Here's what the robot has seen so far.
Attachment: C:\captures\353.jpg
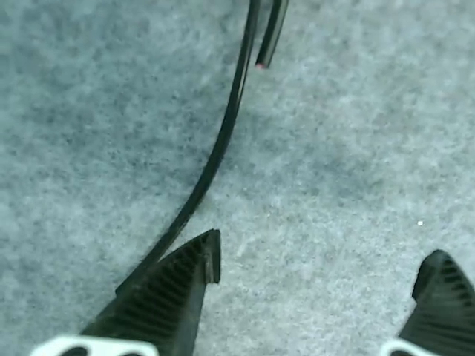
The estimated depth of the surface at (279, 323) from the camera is 15 centimeters.
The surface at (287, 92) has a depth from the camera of 12 centimeters.
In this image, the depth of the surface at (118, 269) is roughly 14 centimeters.
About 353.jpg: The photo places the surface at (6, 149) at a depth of 12 centimeters.
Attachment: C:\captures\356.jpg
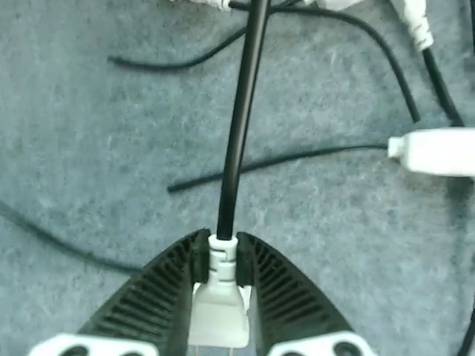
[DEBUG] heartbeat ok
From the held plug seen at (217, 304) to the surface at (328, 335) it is 5 centimeters.
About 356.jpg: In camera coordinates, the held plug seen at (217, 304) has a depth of 12 centimeters.
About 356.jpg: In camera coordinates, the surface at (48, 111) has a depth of 23 centimeters.
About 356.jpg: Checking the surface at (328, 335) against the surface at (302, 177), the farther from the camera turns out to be the surface at (302, 177).
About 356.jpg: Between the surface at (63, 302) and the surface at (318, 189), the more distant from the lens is the surface at (63, 302).
